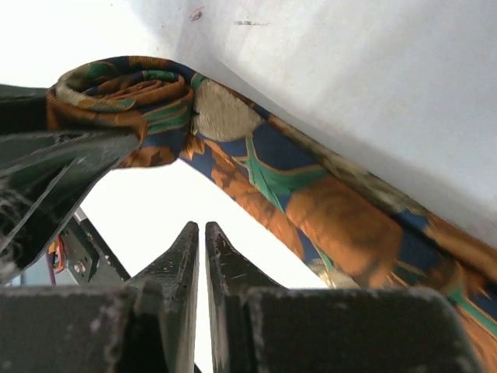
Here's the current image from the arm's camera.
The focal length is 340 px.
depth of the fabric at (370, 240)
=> 128 mm
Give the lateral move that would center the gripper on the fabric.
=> Right 65 mm
